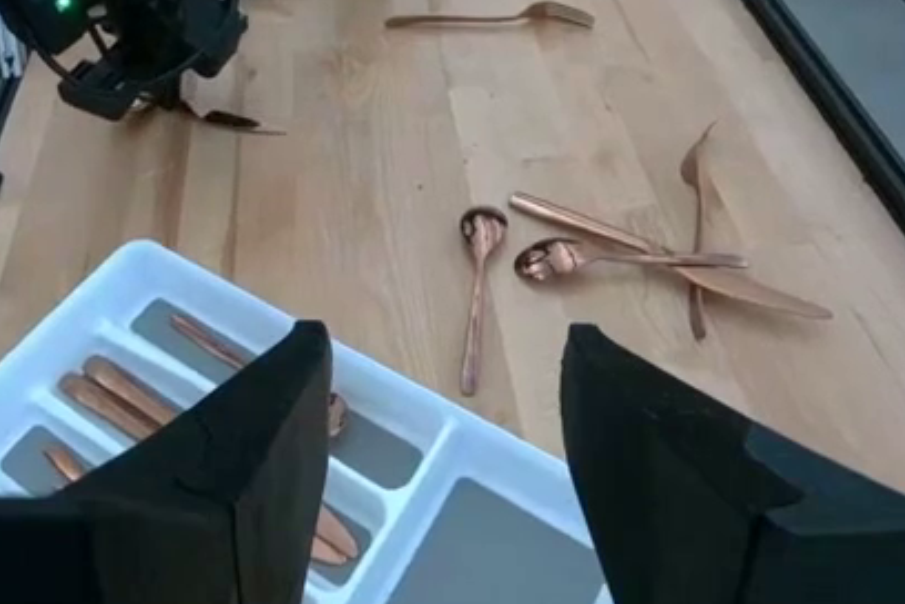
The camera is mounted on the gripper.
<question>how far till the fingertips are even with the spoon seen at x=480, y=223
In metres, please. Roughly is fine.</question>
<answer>0.42 m.</answer>
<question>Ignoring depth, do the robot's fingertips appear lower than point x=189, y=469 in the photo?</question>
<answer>No.</answer>
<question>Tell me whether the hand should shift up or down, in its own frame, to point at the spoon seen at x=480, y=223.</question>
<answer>Down.</answer>
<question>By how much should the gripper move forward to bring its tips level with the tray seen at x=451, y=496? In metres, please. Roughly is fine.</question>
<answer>0.24 m.</answer>
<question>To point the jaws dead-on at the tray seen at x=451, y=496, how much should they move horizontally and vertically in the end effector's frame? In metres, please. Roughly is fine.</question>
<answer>0.03 m to the right; 0.24 m down.</answer>
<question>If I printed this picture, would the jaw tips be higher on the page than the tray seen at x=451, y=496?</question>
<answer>Yes.</answer>
